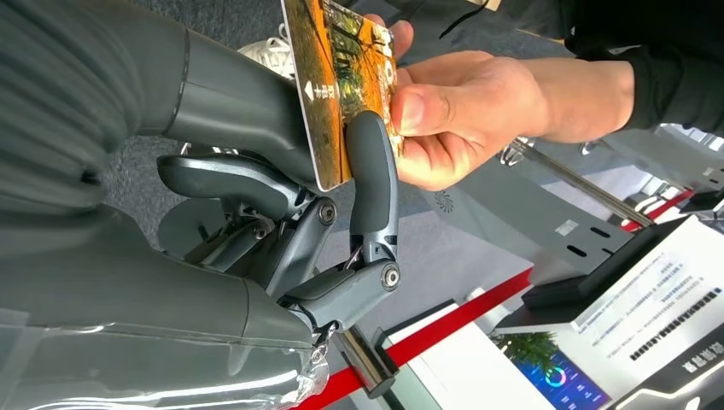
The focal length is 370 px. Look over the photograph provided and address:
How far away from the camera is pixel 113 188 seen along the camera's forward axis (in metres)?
1.094

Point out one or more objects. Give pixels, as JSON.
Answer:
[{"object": "orange picture card", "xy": [337, 77]}]

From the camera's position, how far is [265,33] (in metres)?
1.037
